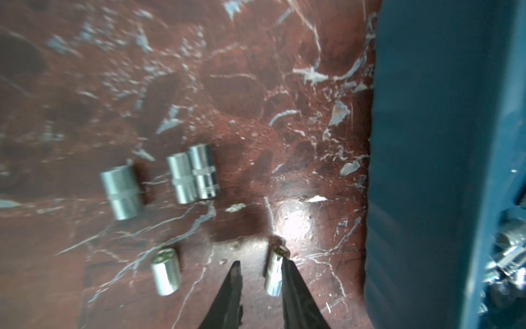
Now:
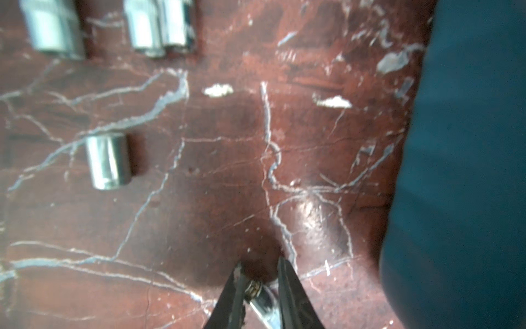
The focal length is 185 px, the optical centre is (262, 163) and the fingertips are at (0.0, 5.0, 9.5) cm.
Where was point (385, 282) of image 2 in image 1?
[368, 315]
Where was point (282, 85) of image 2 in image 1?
[278, 196]
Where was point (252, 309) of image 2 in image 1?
out of view
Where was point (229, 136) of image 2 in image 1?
[246, 234]
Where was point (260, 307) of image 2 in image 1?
out of view
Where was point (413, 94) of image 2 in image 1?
[367, 184]
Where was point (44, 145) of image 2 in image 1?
[114, 267]
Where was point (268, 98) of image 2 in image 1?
[270, 205]
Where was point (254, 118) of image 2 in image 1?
[262, 219]
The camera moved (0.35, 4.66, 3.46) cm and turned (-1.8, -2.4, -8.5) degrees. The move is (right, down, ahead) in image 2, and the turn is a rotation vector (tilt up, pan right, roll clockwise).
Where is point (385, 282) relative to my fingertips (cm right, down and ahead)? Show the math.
Match in image 1: (368, 315)
Lens distortion: small, but non-square pixels can throw off triangulation
Estimated depth ≈ 8.6 cm
Right of the camera ≈ 5.7 cm
Down from the camera ≈ 5.2 cm
From the fingertips = (right, down, depth) − fingertips = (5.7, 5.2, 8.6) − (0.0, 5.0, 9.5) = (5.7, 0.2, -0.9) cm
Between the fingers? no
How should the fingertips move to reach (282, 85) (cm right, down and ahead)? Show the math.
Match in image 1: (278, 196)
Lens distortion: small, but non-square pixels can throw off triangulation
Estimated depth ≈ 7.7 cm
Right of the camera ≈ 0.8 cm
Down from the camera ≈ -3.0 cm
From the fingertips = (right, down, depth) − fingertips = (0.8, -3.0, 7.7) − (0.0, 5.0, 9.5) = (0.8, -8.0, -1.8) cm
Between the fingers? no
